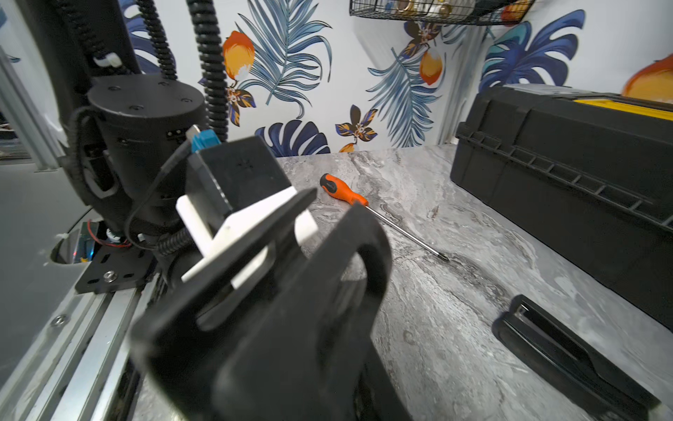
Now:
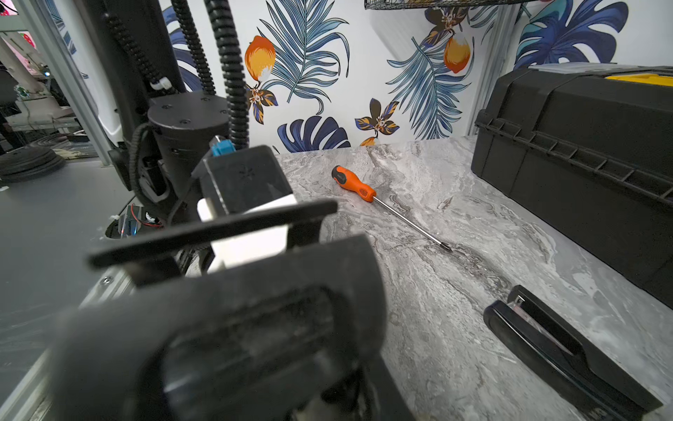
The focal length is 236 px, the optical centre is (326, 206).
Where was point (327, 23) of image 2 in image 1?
[310, 25]
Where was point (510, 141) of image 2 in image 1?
[490, 153]
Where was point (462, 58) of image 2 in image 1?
[435, 71]
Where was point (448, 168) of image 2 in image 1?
[429, 176]
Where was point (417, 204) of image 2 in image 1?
[407, 213]
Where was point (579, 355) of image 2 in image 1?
[585, 361]
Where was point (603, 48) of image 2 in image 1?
[556, 73]
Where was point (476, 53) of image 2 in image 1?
[447, 68]
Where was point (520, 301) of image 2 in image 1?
[523, 310]
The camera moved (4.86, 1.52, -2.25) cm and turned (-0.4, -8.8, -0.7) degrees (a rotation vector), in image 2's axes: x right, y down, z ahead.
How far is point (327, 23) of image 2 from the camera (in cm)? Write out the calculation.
In image 1: (310, 25)
Lens distortion: small, but non-square pixels can throw off triangulation
Depth: about 56.4 cm
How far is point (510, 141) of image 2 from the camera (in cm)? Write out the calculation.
In image 1: (490, 153)
Lens distortion: small
Corrected for the turn = (490, 153) rotated by (0.4, 8.8, 0.7) degrees = (552, 147)
Disparity in x = 552 - 510 = 42 px
Pixels from centre = 552 - 326 = 226 px
Depth = (focal length * move right - pixels from centre * move ahead) / disparity = (236 * 4.86 - 226 * (-2.25)) / 42 = (1146.96 - (-508.5)) / 42 = 1655.46 / 42 = 39.4 cm
